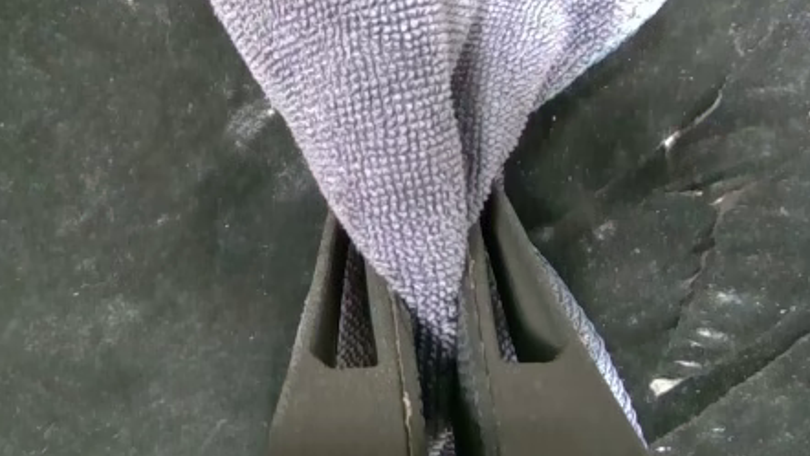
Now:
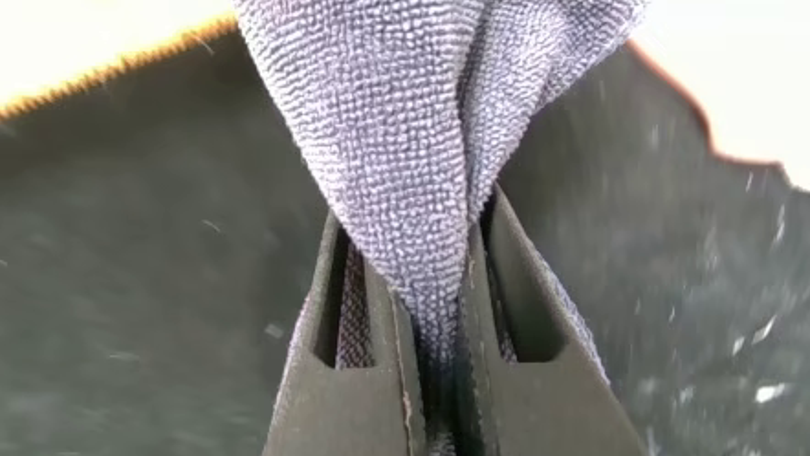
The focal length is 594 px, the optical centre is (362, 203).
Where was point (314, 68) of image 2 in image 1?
moved
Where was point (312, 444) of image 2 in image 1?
on the gripper
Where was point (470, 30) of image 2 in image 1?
moved
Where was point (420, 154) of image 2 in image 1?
moved
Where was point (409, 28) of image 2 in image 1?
moved
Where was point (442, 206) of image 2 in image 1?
moved
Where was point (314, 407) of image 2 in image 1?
on the gripper
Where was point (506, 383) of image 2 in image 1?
on the gripper
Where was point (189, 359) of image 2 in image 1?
out of view
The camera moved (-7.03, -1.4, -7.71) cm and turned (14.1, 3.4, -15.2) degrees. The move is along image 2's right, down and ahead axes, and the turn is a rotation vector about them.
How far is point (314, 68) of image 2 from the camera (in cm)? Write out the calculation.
In image 1: it moved, so can't triangulate
Depth: about 7.8 cm
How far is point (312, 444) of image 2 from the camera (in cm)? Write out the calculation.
In image 1: it moves with the camera, so can't triangulate
Depth: about 6.4 cm
